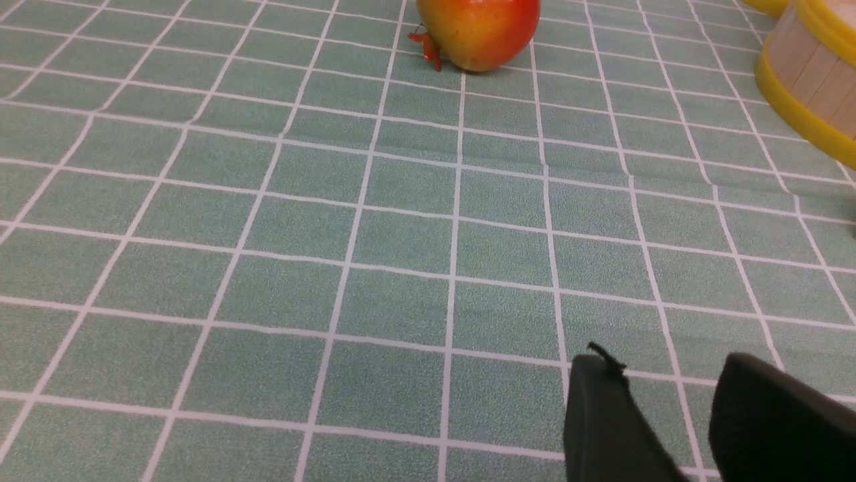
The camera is 21 centimeters above the tabletop.
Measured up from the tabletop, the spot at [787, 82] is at 2 centimeters.
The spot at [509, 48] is 3 centimeters above the tabletop.
